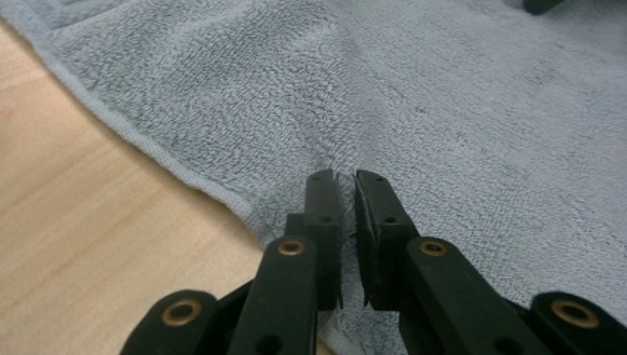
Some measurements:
Find the depth of point (536,321).
5.5 cm
Next, the distance between point (280,88) and point (166,55).
5.4 cm
does the camera sit more than 8 cm from point (510,85)
yep
Give me the range from the camera to point (365,252).
8.6 cm
Find the depth of point (18,80).
12.9 cm
